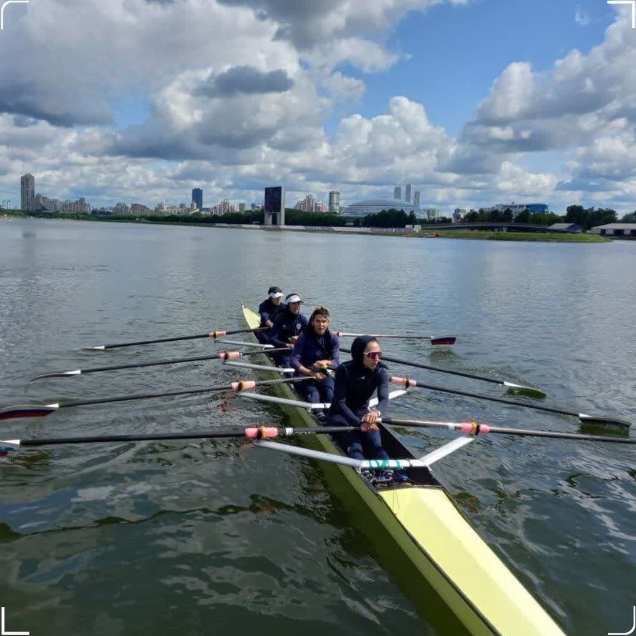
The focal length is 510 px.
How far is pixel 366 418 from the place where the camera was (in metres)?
7.27

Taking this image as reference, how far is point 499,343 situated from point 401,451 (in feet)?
41.9

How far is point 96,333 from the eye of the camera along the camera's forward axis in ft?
60.8

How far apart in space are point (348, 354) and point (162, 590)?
11.3 m

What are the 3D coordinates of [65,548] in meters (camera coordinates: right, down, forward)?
(-3.13, 2.86, 6.29)

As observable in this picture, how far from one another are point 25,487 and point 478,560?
21.4 feet

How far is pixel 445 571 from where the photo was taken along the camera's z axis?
509cm

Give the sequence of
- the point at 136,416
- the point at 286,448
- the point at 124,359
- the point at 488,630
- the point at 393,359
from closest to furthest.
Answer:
1. the point at 488,630
2. the point at 286,448
3. the point at 136,416
4. the point at 393,359
5. the point at 124,359

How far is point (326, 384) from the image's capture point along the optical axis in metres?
10.1

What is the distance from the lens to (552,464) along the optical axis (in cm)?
898

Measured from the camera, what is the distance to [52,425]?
9.84 meters

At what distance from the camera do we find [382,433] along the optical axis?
7.92m

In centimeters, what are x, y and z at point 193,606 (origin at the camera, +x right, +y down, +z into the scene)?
(-133, 310, 543)

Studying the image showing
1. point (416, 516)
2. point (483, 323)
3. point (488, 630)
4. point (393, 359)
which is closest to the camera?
point (488, 630)

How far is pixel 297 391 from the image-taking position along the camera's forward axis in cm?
1086

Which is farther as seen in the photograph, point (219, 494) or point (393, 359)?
point (393, 359)

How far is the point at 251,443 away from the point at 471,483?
3.99 meters

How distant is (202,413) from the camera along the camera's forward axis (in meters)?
11.0

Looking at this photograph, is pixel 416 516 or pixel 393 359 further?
pixel 393 359

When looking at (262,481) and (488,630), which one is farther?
(262,481)

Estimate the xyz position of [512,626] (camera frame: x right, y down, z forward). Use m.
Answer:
(1.71, 2.72, 4.45)

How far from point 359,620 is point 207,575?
1.84 metres

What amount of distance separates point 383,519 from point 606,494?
413 centimetres
